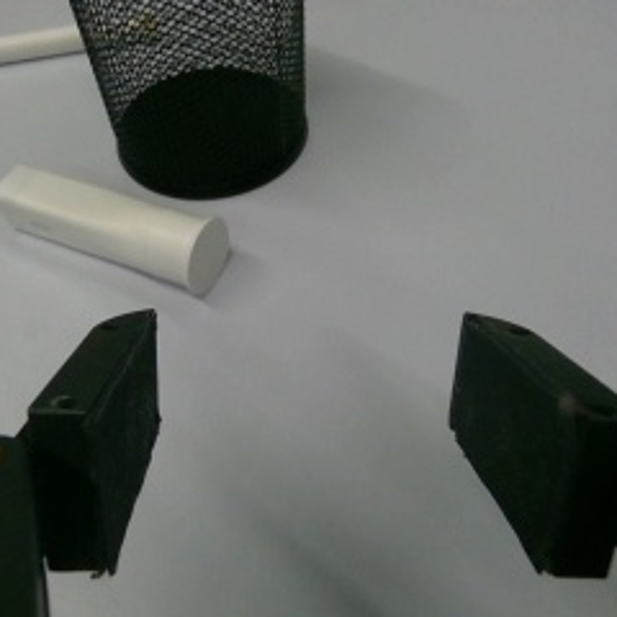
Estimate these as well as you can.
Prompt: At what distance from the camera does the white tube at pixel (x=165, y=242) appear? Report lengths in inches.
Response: 7.1 inches.

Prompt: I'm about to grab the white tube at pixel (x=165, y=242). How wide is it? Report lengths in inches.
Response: 0.9 inches.

